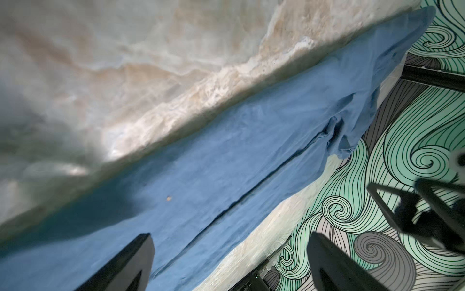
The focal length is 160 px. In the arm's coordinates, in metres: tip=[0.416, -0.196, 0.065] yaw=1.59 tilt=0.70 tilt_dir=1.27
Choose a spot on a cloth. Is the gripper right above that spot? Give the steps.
Cloth: at (199, 193)
Where the gripper would land: (192, 188)
Offset right in the picture ~ 0.004 m
Offset up in the picture ~ -0.009 m
Picture right, in the arm's axes = (cos(yaw), sin(yaw)) = (cos(1.59), sin(1.59)) = (-0.019, 1.000)
Picture up, in the arm's axes = (-sin(yaw), cos(yaw)) = (-1.000, -0.019)
Move = offset right * picture right + offset up * picture up = 0.004 * (-0.019, 1.000) + (-0.009) * (-1.000, -0.019) = (0.009, 0.004) m
New position = tip + move = (0.416, -0.196) + (0.009, 0.004) = (0.425, -0.192) m
Distance to move = sqrt(0.009**2 + 0.004**2) = 0.010 m
Lined up (within 0.02 m)? 0.010 < 0.02, so yes
